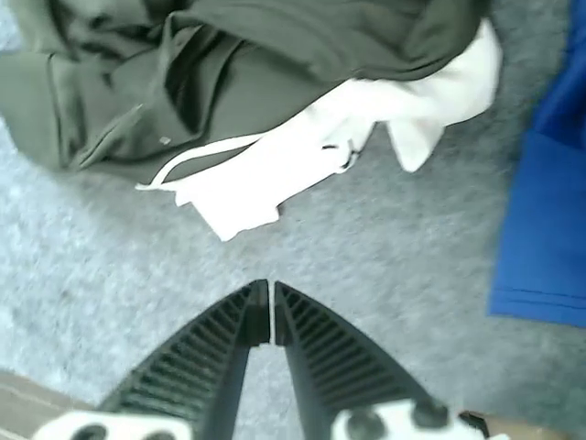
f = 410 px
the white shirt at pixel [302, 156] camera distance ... 22.3 cm
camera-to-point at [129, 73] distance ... 22.8 cm
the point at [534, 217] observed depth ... 23.3 cm
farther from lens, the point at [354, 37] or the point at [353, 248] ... the point at [353, 248]
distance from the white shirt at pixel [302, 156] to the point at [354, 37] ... 6.5 cm
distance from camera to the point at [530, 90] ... 22.5 cm
